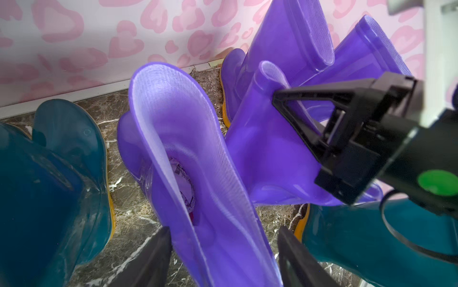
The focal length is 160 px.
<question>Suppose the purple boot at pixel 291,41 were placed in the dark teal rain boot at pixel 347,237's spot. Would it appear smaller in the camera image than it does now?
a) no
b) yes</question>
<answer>b)</answer>
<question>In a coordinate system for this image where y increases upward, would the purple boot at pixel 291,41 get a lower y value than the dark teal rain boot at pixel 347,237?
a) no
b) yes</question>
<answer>a)</answer>
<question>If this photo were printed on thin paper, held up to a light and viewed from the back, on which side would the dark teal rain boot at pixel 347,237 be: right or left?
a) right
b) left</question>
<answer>b)</answer>
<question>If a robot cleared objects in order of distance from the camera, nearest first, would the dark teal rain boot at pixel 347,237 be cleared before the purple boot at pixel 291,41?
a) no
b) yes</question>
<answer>a)</answer>
